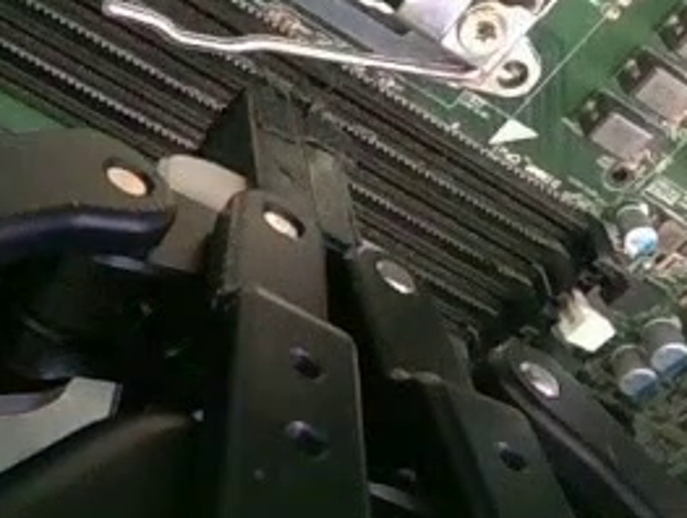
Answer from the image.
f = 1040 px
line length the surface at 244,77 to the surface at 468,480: 110 mm
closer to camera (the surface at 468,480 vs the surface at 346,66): The surface at 468,480
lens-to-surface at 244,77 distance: 185 mm
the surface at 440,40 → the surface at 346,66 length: 18 mm
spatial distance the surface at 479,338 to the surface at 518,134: 47 mm
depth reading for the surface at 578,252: 211 mm
